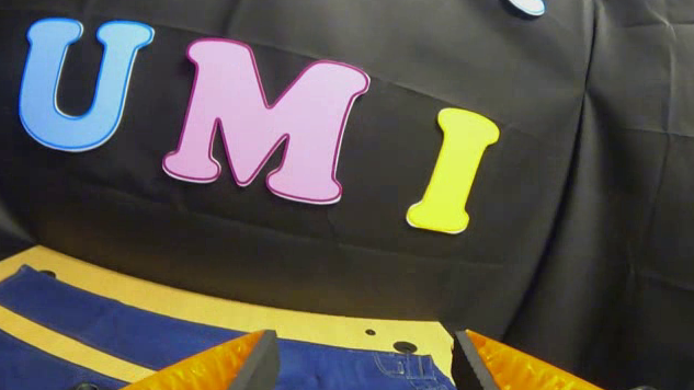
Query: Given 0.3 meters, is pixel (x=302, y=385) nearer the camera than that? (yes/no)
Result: no
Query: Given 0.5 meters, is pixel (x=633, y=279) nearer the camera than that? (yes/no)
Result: no
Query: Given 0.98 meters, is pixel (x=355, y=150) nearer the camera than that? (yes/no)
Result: yes
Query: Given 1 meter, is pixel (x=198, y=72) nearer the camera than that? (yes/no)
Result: yes
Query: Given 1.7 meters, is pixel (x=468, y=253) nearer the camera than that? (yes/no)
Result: yes
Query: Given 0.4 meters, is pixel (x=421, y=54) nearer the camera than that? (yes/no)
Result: no
